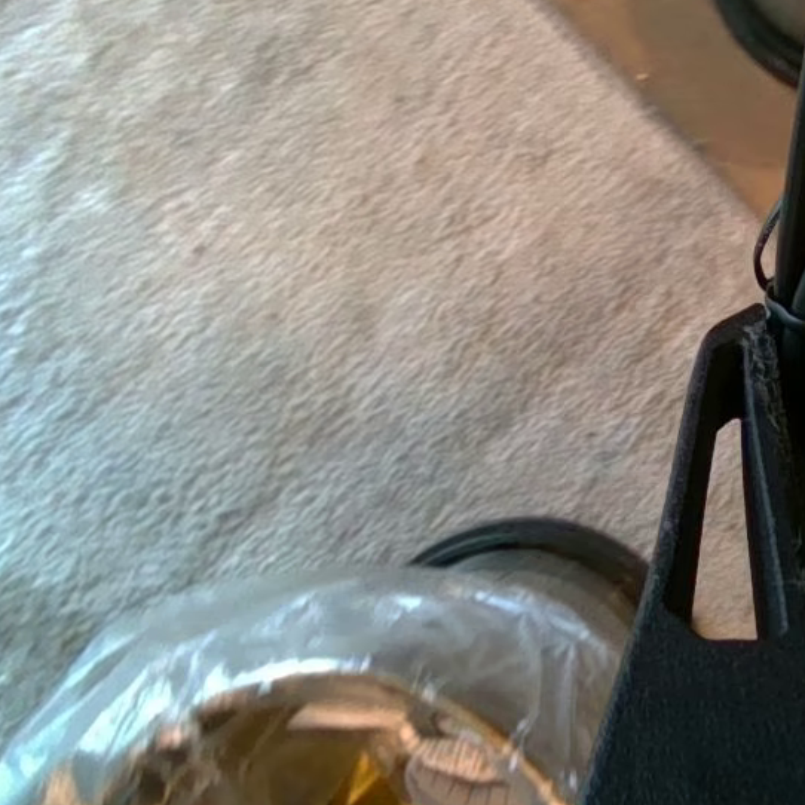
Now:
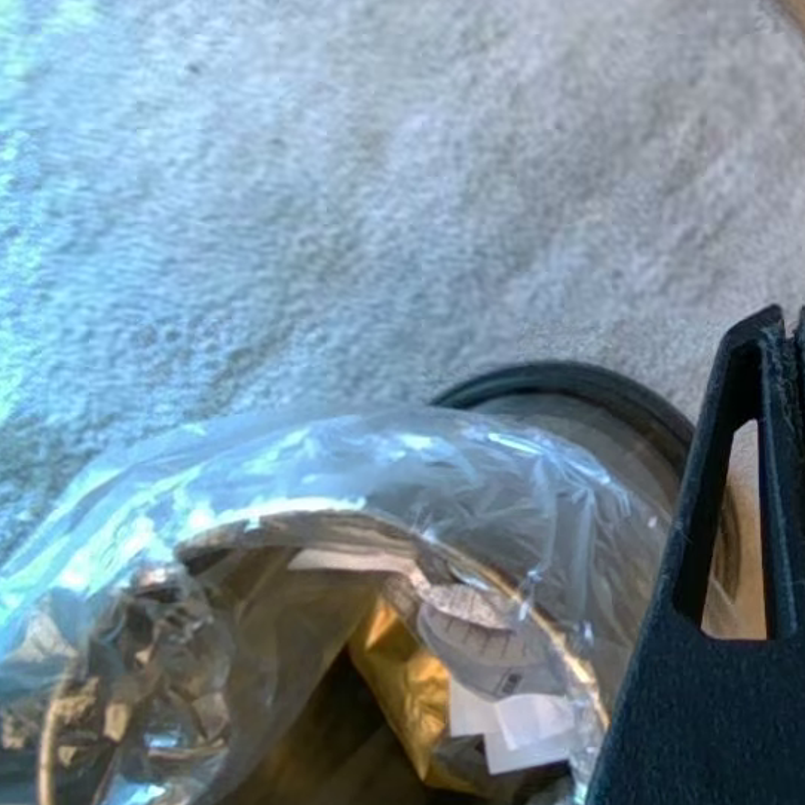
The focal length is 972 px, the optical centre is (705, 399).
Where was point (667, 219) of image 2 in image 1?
[637, 383]
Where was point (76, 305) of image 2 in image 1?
[71, 470]
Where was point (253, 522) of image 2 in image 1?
[265, 684]
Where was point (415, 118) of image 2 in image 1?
[404, 293]
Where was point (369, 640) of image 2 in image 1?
[350, 798]
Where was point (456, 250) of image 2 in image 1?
[440, 414]
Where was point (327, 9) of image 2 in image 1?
[326, 197]
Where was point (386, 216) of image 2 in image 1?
[375, 383]
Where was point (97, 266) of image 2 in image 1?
[94, 433]
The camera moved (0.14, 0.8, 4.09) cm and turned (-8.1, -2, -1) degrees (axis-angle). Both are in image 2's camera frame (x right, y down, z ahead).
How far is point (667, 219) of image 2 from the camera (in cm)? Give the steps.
Same point in image 1: (637, 383)
Lens distortion: small
Without the rotation = (637, 383) rotated by (8.1, 2, 1) degrees = (672, 244)
Parallax in y = 244 − 219 = 25 px
Pixels from centre = 244 − 399 = -155 px
Depth = (focal length × move down − pixels from centre × move ahead) ÷ parallax = (972 × 0.8 − (-155) × 4.09) ÷ 25 = (777.6 − (-633.95)) ÷ 25 = 1411.55 ÷ 25 = 56.5 cm
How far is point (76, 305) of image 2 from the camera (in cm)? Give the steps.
Same point in image 1: (71, 470)
Lens distortion: small
Without the rotation = (71, 470) rotated by (8.1, 2, 1) degrees = (118, 322)
Parallax in x = 118 − 76 = 42 px
Pixels from centre = 118 − 705 = -587 px
Depth = (focal length × move right − pixels from centre × move ahead) ÷ parallax = (972 × 0.14 − (-587) × 4.09) ÷ 42 = (136.08 − (-2400.83)) ÷ 42 = 2536.91 ÷ 42 = 60.4 cm
